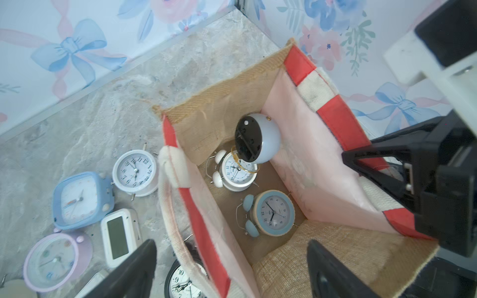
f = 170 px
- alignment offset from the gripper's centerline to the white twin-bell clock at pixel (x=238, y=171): Right: 0.8 cm; down: 10.8 cm.
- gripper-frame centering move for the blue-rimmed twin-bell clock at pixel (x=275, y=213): Right: 8.0 cm; down: 16.5 cm.
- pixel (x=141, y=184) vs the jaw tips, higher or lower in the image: Higher.
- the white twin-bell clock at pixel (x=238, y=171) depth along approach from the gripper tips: 23.5 cm.
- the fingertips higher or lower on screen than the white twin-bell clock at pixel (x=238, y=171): Lower.
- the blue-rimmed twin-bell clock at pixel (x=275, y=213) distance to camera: 33.4 cm.
